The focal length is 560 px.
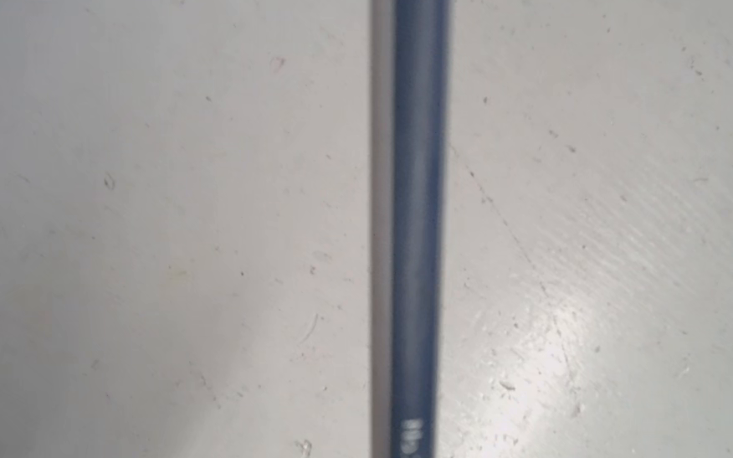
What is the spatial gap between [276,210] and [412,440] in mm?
117

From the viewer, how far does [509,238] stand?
18.9 centimetres

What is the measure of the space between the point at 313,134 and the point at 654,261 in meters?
0.126

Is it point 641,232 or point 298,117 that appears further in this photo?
point 641,232

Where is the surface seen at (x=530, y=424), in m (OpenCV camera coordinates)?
(0.056, 0.062, 0.185)

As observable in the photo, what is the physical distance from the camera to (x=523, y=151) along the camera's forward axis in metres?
0.192

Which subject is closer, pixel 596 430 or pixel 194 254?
pixel 194 254

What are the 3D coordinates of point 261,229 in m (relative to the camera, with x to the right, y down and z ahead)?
(-0.031, 0.001, 0.172)

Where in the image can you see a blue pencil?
(412, 182)

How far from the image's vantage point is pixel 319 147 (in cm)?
17.8

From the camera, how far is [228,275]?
169 millimetres

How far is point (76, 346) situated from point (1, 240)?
0.034m

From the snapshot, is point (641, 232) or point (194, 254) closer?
point (194, 254)

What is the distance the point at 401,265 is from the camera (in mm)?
61

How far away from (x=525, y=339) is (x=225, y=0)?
0.138 meters

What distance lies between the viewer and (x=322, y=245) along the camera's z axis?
176 millimetres

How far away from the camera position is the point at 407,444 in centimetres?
6.5

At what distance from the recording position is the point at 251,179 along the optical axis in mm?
173
